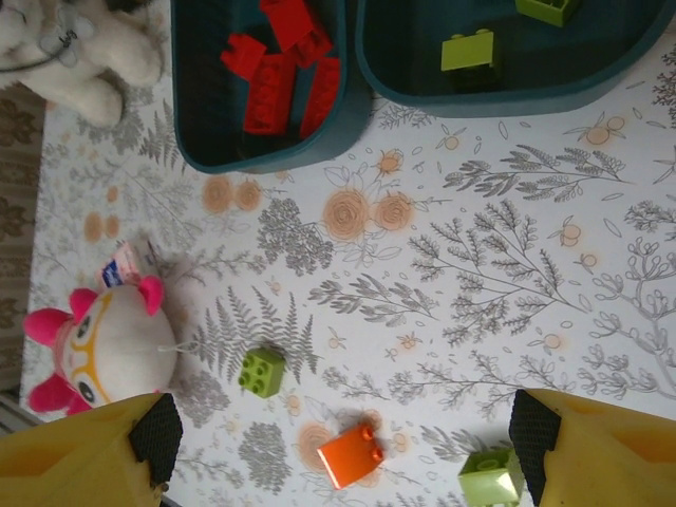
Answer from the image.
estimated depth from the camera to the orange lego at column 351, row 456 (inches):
11.7
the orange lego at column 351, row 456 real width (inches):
1.6
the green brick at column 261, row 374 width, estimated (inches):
1.4
